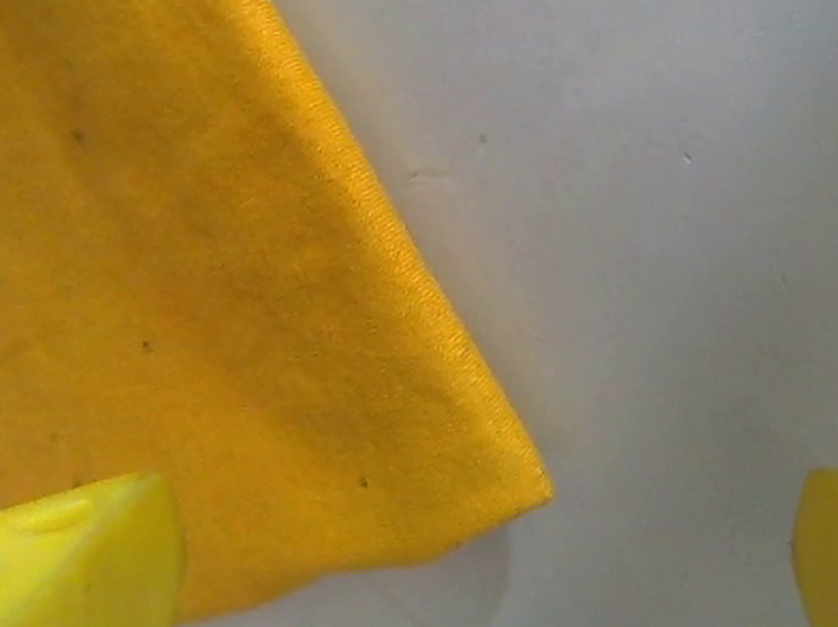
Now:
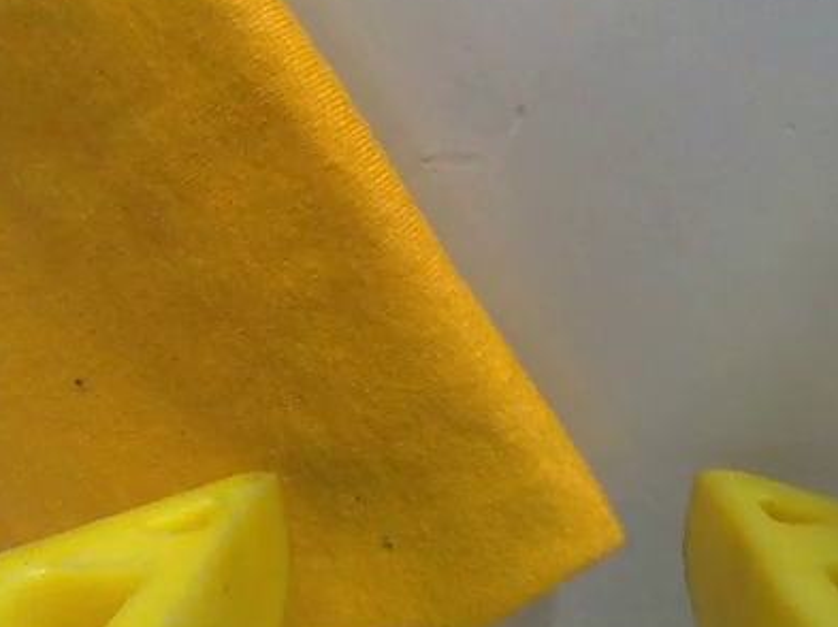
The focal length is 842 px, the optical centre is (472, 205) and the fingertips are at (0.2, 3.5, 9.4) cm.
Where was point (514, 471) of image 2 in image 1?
[461, 428]
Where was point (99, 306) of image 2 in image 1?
[161, 283]
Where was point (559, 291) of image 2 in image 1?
[510, 285]
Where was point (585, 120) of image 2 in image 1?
[531, 147]
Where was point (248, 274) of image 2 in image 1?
[268, 261]
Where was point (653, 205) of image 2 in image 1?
[583, 214]
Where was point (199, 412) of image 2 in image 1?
[230, 371]
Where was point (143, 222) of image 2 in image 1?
[195, 219]
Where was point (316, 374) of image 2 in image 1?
[315, 342]
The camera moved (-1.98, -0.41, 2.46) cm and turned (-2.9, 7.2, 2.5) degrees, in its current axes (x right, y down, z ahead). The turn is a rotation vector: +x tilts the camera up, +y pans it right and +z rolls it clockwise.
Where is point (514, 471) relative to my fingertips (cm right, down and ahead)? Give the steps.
Match in image 1: (461, 428)
Lens distortion: small
Corrected for the turn = (461, 428) rotated by (2.9, -7.2, -2.5) degrees = (364, 387)
Disparity in x = 364 - 514 = -150 px
Pixels from centre = 364 - 472 = -108 px
Depth = (focal length × move right - pixels from centre × move ahead) / disparity = (842 × (-1.98) - (-108) × 2.46) / (-150) = (-1667.16 - (-265.68)) / (-150) = -1401.48 / (-150) = 9.3 cm
Right of the camera = (x - centre x) × depth / focal length = (514 - 472) × 9.3 / 842 = 0.5 cm
Down from the camera = (y - centre y) × depth / focal length = (471 - 205) × 9.3 / 842 = 2.9 cm
Offset = (right, down, depth) - fingertips = (0.5, 2.9, 9.3) - (0.2, 3.5, 9.4) = (0.3, -0.6, -0.1) cm
Is that point where the fingertips would close? yes
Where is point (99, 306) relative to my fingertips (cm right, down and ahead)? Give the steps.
Match in image 1: (161, 283)
Lens distortion: small
Corrected for the turn = (161, 283) rotated by (2.9, -7.2, -2.5) degrees = (39, 260)
Disparity in x = 39 - 99 = -60 px
Pixels from centre = 39 - 472 = -433 px
Depth = (focal length × move right - pixels from centre × move ahead) / disparity = (842 × (-1.98) - (-433) × 2.46) / (-60) = (-1667.16 - (-1065.18)) / (-60) = -601.98 / (-60) = 10.0 cm
Right of the camera = (x - centre x) × depth / focal length = (99 - 472) × 10.0 / 842 = -4.4 cm
Down from the camera = (y - centre y) × depth / focal length = (306 - 205) × 10.0 / 842 = 1.2 cm
Offset = (right, down, depth) - fingertips = (-4.4, 1.2, 10.0) - (0.2, 3.5, 9.4) = (-4.6, -2.3, 0.6) cm
Is that point where the fingertips would close? no
